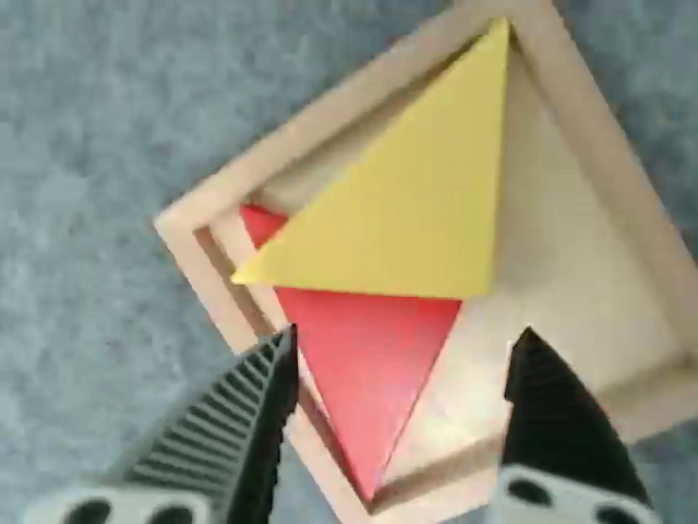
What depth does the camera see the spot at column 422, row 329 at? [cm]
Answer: roughly 14.7 centimetres
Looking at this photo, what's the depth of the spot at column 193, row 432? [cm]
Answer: roughly 8.9 centimetres
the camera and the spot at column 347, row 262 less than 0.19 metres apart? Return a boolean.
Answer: true
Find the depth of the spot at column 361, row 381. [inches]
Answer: roughly 6.0 inches
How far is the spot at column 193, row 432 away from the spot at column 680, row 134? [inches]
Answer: roughly 5.3 inches
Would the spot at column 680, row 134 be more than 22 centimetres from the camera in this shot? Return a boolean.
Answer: false
